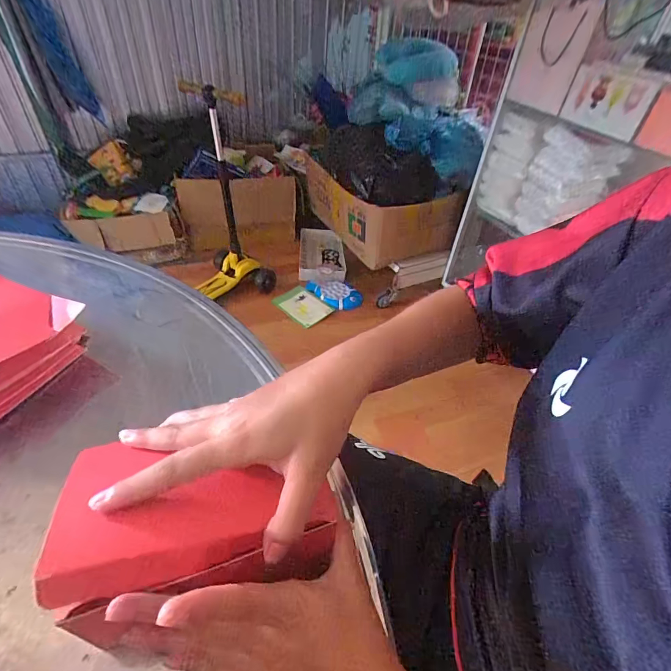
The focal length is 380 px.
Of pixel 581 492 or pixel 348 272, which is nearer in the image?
pixel 581 492

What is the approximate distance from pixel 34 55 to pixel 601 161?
230.1cm

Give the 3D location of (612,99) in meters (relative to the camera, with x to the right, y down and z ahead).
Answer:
(0.733, -0.626, 1.019)

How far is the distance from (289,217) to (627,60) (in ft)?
4.533

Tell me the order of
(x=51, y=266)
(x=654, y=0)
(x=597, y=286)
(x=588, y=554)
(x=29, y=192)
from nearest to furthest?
1. (x=588, y=554)
2. (x=597, y=286)
3. (x=51, y=266)
4. (x=654, y=0)
5. (x=29, y=192)

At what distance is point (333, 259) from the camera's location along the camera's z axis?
6.680ft

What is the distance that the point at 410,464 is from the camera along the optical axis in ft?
1.634

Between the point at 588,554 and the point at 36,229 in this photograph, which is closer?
the point at 588,554

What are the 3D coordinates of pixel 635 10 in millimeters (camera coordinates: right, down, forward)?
(787, -852, 1006)

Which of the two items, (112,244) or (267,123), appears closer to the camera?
(112,244)

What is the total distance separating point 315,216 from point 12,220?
1.630 meters

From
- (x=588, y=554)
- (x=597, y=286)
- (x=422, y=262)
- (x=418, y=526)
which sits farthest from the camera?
(x=422, y=262)

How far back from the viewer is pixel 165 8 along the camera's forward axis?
2002 mm

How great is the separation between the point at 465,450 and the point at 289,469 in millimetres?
1231

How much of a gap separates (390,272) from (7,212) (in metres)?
2.054

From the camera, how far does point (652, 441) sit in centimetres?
18.1

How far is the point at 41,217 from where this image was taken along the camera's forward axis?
213.9 centimetres

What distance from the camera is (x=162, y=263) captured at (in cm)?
191.2

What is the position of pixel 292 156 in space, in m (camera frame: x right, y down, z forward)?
(-0.241, -1.004, 2.151)

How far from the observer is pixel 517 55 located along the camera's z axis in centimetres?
120.2

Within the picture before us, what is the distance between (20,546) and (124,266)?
0.369m

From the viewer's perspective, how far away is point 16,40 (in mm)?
1636

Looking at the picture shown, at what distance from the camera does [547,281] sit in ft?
0.860
